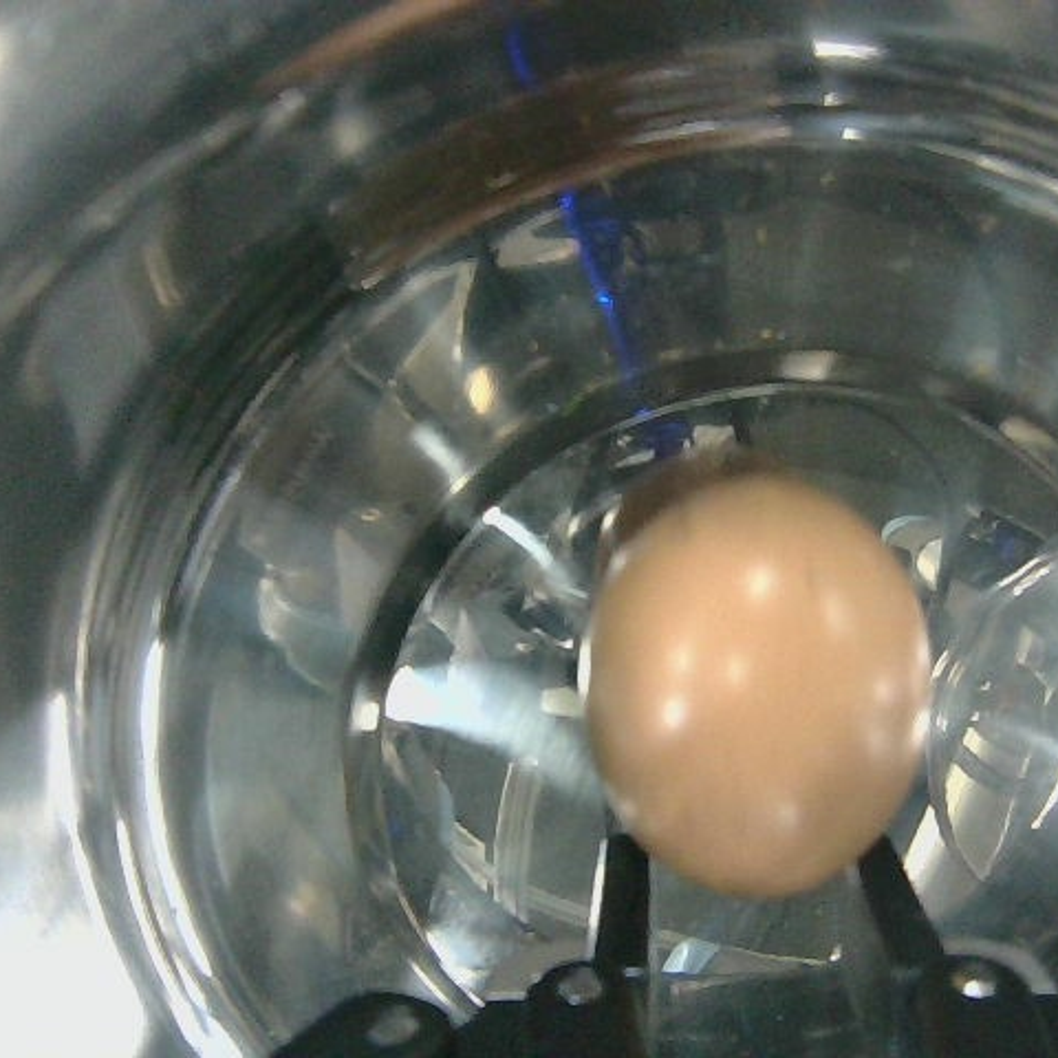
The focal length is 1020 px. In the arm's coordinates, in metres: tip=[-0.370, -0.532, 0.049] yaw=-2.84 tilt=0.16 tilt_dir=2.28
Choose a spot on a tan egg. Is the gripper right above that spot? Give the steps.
Tan egg: at (761, 673)
Going straight down, the gripper lands at: (746, 898)
Offset right in the picture: about 0.001 m
Offset up in the picture: about 0.037 m
Picture right, in the arm's axes = (cos(yaw), sin(yaw)) = (cos(-2.84), sin(-2.84)) = (-0.955, -0.297)
Picture up, in the arm's axes = (-sin(yaw), cos(yaw)) = (0.297, -0.955)
Move = offset right * picture right + offset up * picture up = 0.001 * (-0.955, -0.297) + 0.037 * (0.297, -0.955) = (0.010, -0.036) m
Target = tip + move = (-0.370, -0.532) + (0.010, -0.036) = (-0.360, -0.568) m
Length of the move = sqrt(0.010^2 + (-0.036)^2) = 0.037 m
Lined up (within 0.02 m)? 0.037 >= 0.02, so no
